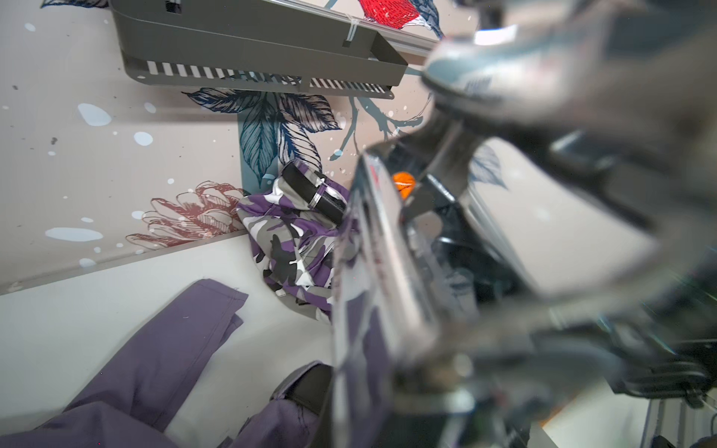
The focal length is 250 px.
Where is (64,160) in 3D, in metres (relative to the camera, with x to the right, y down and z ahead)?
(-0.444, -0.084, 0.382)

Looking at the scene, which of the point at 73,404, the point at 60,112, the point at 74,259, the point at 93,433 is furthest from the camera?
the point at 74,259

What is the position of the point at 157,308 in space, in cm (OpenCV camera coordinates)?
(-33.1, 14.0, 41.9)

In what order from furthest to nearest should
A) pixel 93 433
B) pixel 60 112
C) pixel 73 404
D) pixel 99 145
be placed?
pixel 99 145 → pixel 60 112 → pixel 73 404 → pixel 93 433

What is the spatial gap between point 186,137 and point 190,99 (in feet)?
0.212

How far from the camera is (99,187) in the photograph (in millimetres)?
423

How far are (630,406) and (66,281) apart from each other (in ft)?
3.361

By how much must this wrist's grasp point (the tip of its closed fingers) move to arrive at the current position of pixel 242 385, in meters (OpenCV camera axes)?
(-0.165, 0.175, 0.268)

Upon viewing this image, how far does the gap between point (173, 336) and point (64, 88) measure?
14.11 inches

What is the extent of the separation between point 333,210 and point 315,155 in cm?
20.3

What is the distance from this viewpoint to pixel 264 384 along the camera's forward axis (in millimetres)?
370

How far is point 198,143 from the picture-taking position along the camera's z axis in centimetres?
47.8

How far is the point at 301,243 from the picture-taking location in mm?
514

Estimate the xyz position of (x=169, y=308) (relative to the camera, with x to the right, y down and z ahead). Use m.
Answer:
(-0.304, 0.135, 0.407)

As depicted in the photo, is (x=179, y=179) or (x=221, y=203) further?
(x=221, y=203)

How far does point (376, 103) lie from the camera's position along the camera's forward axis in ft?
2.208

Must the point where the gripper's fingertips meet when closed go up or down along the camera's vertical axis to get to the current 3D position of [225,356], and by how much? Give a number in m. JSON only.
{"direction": "down", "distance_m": 0.147}

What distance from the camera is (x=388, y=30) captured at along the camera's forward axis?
51.7 centimetres

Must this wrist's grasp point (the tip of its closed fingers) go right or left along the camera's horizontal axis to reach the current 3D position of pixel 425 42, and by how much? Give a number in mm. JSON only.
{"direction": "right", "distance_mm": 162}

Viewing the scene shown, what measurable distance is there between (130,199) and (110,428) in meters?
0.342

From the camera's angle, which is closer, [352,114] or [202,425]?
[202,425]

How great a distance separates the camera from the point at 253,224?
1.611ft

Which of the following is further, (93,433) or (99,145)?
(99,145)

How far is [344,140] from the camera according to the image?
26.81 inches

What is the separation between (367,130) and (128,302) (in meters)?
0.619

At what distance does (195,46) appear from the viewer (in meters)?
0.269

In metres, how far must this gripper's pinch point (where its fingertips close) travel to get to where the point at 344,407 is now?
0.028
